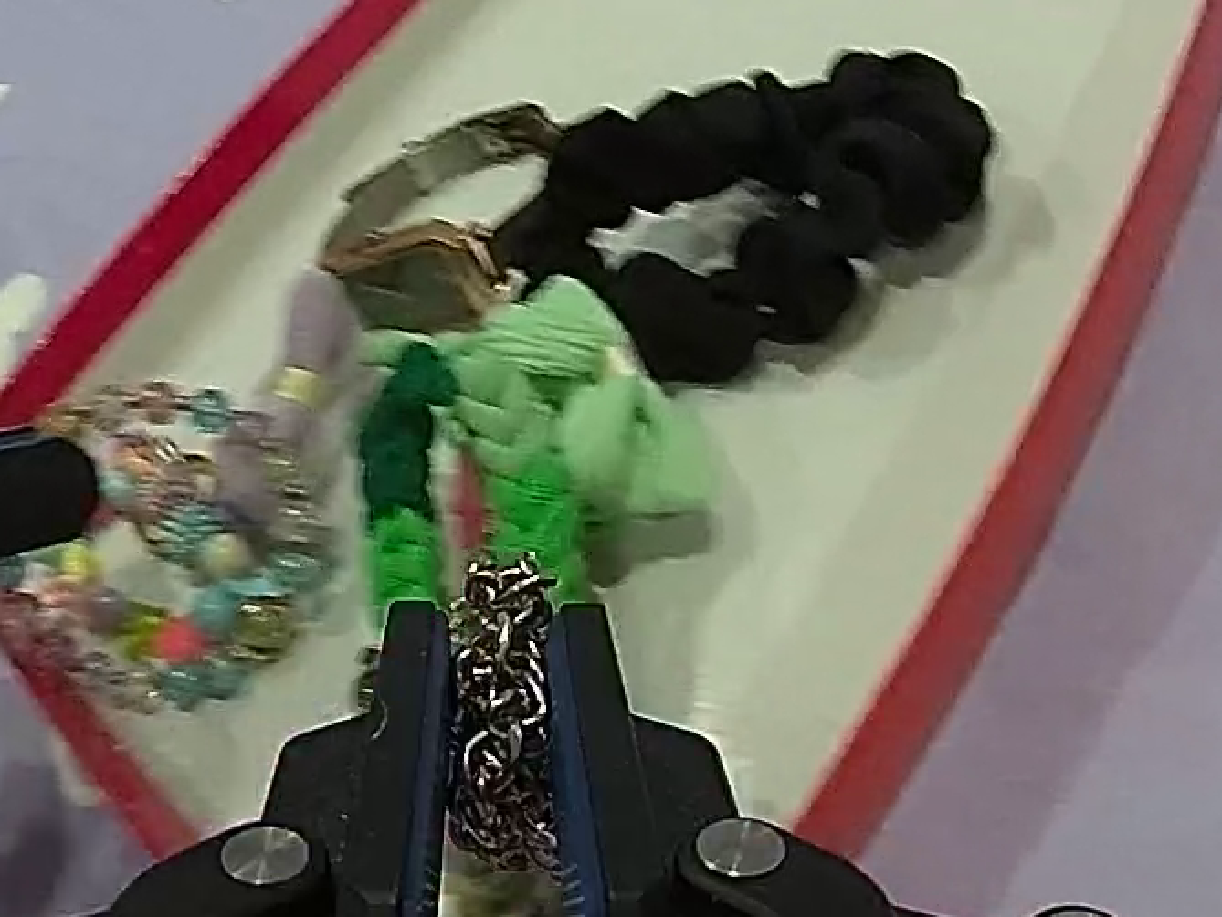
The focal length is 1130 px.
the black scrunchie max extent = 81 mm
